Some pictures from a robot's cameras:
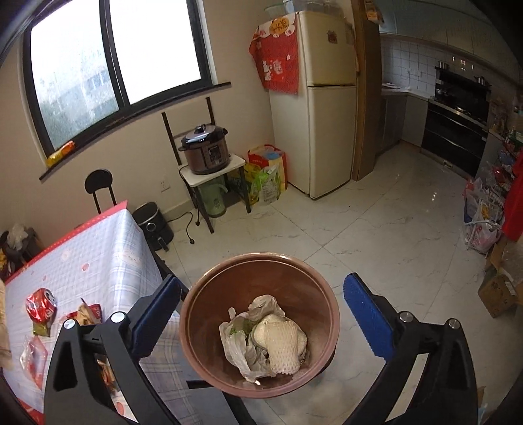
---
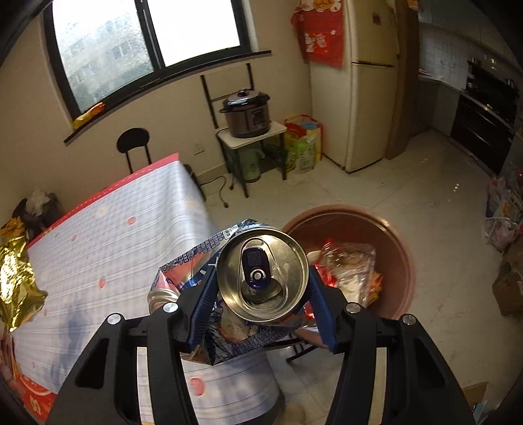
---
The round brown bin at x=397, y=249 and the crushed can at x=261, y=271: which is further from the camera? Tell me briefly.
The round brown bin.
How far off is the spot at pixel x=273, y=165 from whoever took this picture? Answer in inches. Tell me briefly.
I'd say 63.5 inches.
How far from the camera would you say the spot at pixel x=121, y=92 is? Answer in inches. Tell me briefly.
Approximately 36.1 inches.
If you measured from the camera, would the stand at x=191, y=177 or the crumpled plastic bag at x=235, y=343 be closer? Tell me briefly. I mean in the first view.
The crumpled plastic bag, I think.
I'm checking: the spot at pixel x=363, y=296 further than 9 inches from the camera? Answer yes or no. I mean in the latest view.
Yes
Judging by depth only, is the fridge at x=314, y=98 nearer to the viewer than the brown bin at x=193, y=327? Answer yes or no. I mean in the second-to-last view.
No
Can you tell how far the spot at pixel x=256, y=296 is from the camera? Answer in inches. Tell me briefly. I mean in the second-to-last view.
Its depth is about 16.8 inches.
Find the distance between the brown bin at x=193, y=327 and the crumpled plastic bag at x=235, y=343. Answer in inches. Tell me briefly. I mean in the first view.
3.6 inches
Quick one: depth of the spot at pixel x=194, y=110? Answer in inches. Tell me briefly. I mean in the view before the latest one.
49.0 inches, roughly.
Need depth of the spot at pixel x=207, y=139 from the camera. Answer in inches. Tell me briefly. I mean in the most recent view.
I'd estimate 55.4 inches.
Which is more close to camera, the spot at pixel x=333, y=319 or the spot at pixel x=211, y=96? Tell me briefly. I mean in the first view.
Looks like the spot at pixel x=333, y=319.
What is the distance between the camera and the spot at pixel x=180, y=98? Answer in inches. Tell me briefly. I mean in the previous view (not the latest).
45.0 inches.
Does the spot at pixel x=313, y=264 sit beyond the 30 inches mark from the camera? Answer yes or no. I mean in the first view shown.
Yes
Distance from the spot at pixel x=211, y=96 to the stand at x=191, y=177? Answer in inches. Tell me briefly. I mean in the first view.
About 25.2 inches, straight-line.
